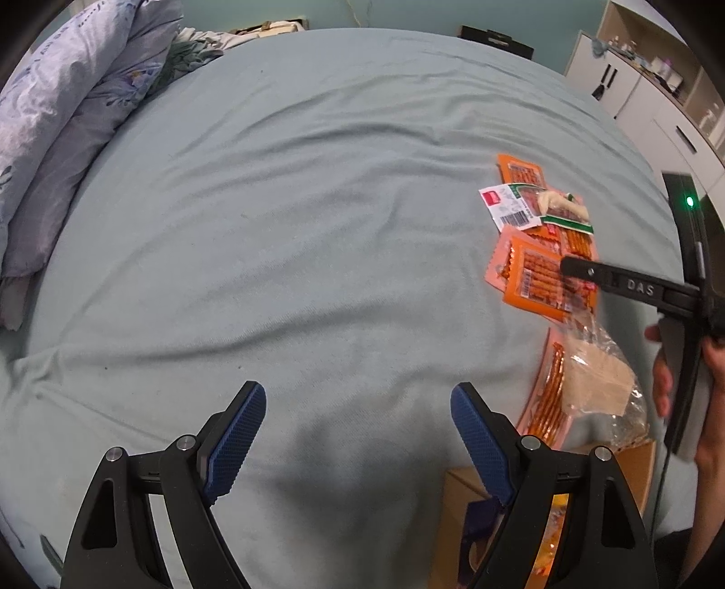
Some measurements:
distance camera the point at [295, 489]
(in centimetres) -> 16.1
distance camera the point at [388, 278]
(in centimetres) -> 21.4
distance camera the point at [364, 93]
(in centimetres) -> 31.3
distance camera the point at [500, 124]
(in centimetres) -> 29.6
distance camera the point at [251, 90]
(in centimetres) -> 33.3
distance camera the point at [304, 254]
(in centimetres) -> 22.0
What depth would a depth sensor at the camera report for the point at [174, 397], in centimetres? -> 17.9
